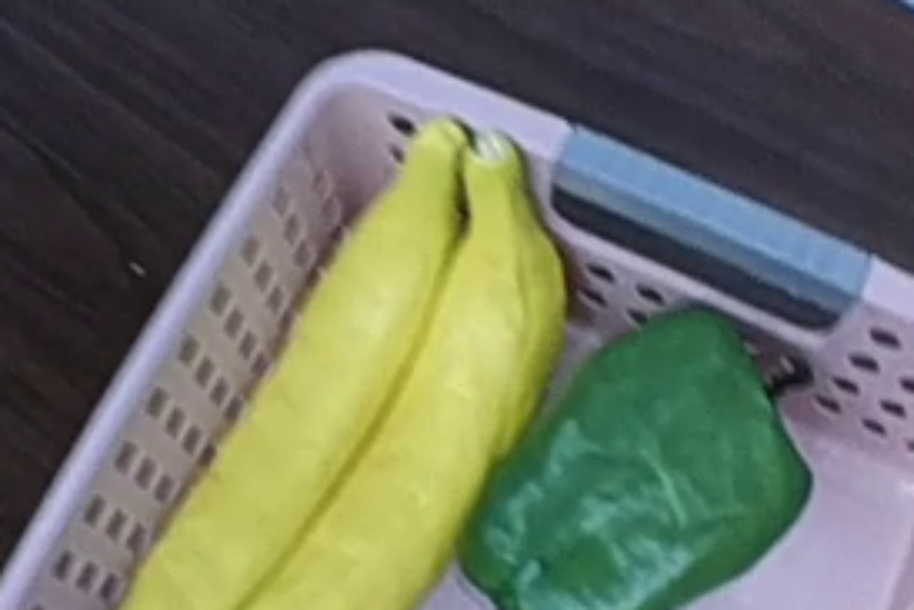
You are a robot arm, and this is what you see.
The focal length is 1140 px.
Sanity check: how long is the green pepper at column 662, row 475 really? My estimate is 84mm.
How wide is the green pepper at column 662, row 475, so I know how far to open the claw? Roughly 57mm.
